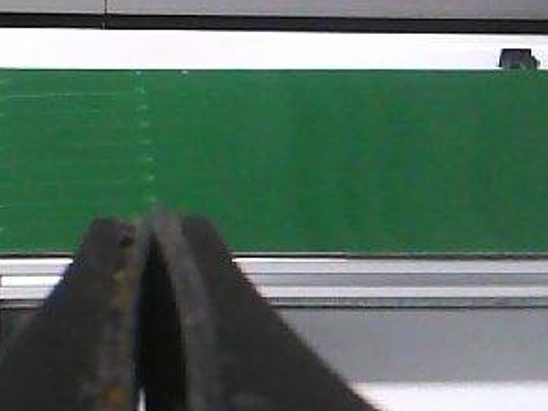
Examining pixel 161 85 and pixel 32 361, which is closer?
pixel 32 361

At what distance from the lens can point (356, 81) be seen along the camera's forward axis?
49.7 centimetres

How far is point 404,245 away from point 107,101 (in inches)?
6.42

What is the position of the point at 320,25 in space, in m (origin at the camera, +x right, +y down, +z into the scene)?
(0.036, -0.135, 0.692)

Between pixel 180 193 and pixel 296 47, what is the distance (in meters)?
0.290

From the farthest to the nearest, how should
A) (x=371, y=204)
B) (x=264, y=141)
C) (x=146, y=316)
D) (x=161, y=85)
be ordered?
(x=161, y=85)
(x=264, y=141)
(x=371, y=204)
(x=146, y=316)

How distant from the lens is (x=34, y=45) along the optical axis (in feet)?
2.054

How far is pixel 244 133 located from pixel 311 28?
0.879 ft

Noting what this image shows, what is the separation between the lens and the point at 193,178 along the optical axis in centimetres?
41.3

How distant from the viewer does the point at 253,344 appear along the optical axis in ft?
0.290

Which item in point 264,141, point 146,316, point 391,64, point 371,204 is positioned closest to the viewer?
point 146,316

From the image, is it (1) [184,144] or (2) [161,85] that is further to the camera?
(2) [161,85]

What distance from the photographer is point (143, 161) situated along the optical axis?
41.9 cm

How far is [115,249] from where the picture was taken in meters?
0.108

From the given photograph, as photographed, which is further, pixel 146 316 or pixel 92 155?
pixel 92 155

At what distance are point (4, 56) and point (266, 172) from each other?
275 mm

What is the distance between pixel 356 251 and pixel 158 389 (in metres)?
0.284

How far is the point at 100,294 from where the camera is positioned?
3.79 inches

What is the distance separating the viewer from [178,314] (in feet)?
0.313

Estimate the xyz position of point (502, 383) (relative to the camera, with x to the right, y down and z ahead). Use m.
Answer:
(0.098, 0.076, 0.441)

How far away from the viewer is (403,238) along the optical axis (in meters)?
0.398

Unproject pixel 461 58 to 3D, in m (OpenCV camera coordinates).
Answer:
(0.133, -0.105, 0.673)

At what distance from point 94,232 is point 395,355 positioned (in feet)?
1.138
